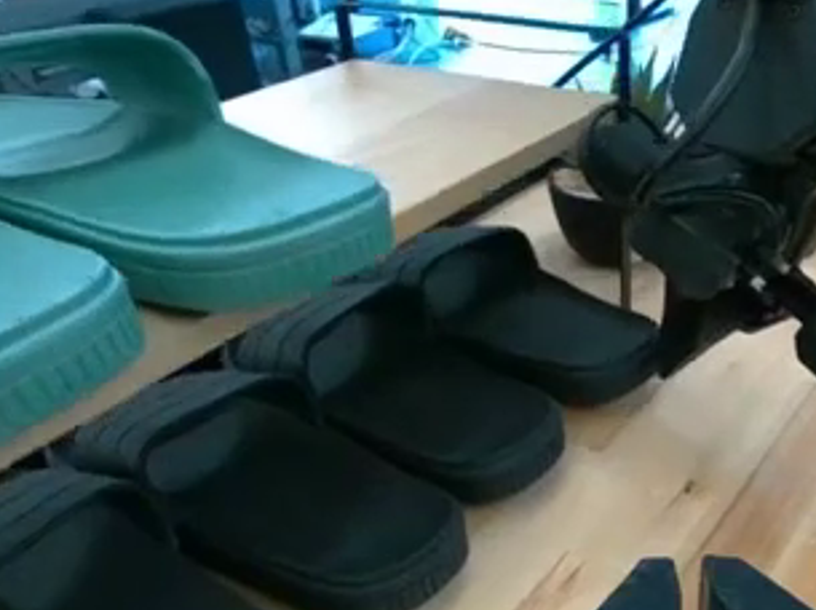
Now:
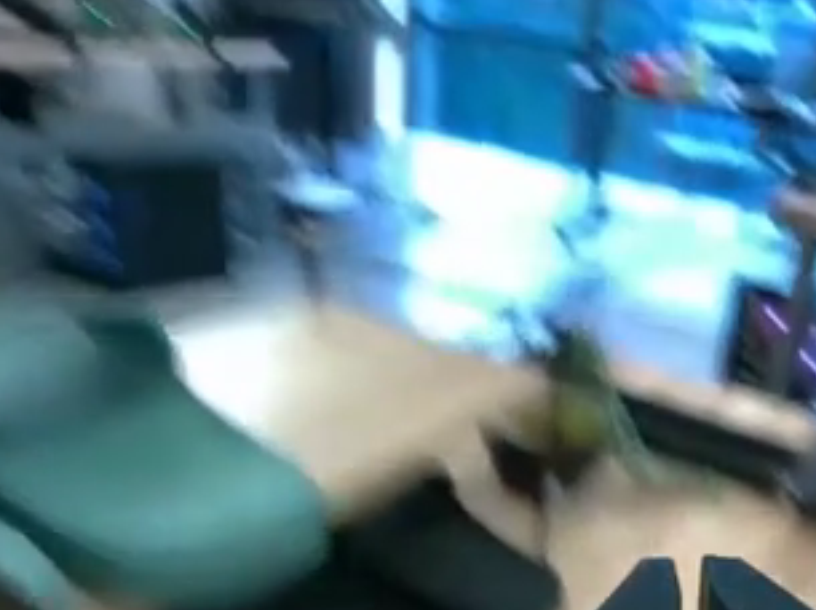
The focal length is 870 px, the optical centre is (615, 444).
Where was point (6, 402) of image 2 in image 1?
[49, 151]
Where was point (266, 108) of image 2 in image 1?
out of view
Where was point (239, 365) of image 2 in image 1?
[286, 119]
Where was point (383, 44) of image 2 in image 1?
out of view
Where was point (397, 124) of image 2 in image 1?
out of view
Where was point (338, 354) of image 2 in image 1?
[389, 100]
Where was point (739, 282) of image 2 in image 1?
hidden
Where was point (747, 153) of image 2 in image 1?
out of view
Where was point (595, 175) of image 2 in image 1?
out of view
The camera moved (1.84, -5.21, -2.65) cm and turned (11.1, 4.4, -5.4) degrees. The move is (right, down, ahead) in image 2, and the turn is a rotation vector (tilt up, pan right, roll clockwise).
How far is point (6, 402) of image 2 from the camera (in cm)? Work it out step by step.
Same point in image 1: (49, 151)
Lens distortion: too large to triangulate
Depth ≈ 35.5 cm
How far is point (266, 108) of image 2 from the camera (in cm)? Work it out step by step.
Same point in image 1: out of view, so can't triangulate
Depth ≈ 369.3 cm
